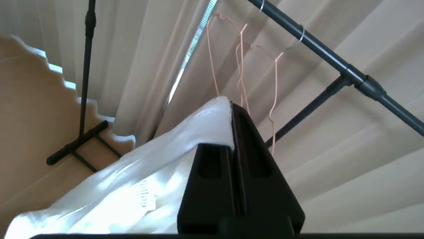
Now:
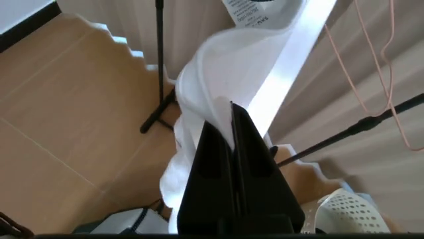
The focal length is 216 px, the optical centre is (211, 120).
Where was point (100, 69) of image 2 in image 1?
[21, 91]
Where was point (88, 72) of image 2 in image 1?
[4, 92]
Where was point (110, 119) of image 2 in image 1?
[13, 145]
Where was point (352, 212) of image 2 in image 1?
out of view
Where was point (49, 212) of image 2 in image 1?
out of view
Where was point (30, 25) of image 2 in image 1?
out of view
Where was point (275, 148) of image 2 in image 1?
hidden
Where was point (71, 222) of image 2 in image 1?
out of view
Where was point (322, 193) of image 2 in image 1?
out of view
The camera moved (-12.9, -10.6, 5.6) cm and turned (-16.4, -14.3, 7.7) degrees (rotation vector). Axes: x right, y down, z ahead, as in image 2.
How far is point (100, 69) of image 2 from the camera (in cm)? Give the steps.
Same point in image 1: (21, 91)
Lens distortion: too large to triangulate
Estimated depth ≈ 146.1 cm
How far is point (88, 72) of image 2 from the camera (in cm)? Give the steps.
Same point in image 1: (4, 92)
Lens distortion: too large to triangulate
Estimated depth ≈ 143.4 cm
